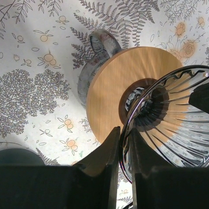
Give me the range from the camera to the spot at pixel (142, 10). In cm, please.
It's about 26.9 centimetres away.
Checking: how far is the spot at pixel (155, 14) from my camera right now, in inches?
The spot at pixel (155, 14) sits about 10.9 inches away.
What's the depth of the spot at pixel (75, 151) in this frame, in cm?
About 30.9 centimetres from the camera.
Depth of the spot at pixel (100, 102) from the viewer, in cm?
The camera is 18.0 centimetres from the spot at pixel (100, 102).
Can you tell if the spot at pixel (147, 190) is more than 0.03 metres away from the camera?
yes
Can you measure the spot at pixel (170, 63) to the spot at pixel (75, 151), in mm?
They're about 205 millimetres apart.
